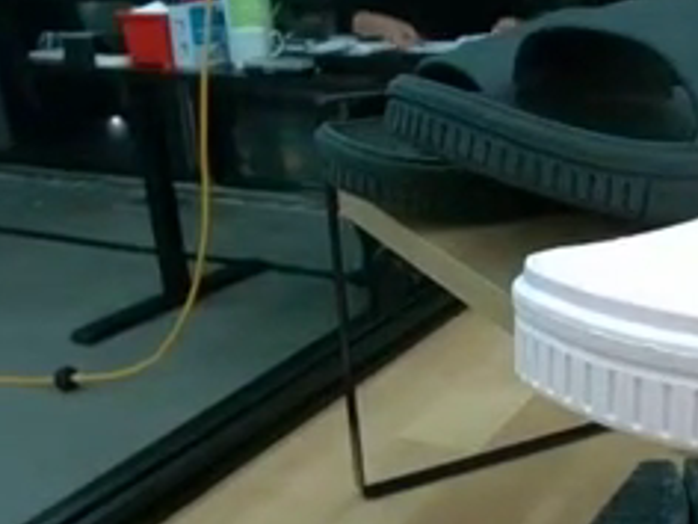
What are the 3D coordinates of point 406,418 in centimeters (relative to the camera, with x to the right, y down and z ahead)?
(3.2, 8.5, 52.5)

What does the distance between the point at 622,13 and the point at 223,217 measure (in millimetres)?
4222

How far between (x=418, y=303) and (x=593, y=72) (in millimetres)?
378

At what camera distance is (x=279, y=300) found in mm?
3442

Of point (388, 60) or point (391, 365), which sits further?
point (388, 60)

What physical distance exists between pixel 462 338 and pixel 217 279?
3.11 m

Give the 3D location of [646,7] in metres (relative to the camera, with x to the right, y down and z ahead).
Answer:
(0.088, -0.077, 0.280)

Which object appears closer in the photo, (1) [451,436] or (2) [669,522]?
(2) [669,522]

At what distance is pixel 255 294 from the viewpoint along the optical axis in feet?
11.46

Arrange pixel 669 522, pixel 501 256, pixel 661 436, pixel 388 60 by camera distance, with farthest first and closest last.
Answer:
pixel 388 60 → pixel 501 256 → pixel 661 436 → pixel 669 522

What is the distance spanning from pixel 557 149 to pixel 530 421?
0.29 meters

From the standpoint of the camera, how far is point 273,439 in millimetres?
514

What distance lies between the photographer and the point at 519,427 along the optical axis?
504mm

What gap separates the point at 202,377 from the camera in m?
2.85

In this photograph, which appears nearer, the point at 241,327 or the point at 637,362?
the point at 637,362

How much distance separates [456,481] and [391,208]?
179mm

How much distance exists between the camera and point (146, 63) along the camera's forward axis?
8.824 ft

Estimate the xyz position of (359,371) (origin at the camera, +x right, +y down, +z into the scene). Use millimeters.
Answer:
(8, 64, 575)

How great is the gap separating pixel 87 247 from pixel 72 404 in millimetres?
1497

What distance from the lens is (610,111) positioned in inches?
10.79

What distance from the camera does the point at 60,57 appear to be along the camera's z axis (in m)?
2.84

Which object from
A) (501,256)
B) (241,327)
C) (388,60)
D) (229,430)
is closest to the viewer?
(501,256)

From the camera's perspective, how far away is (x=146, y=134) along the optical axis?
10.735ft
